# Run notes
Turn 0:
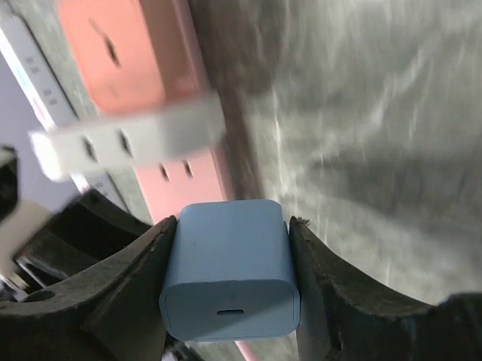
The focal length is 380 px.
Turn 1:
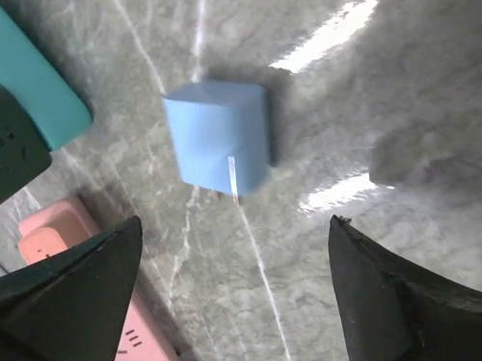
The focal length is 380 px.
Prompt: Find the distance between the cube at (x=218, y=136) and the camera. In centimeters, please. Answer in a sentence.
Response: I'd estimate 15.3 centimeters.

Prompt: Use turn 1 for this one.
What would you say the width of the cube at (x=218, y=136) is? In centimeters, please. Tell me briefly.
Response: Approximately 4.3 centimeters.

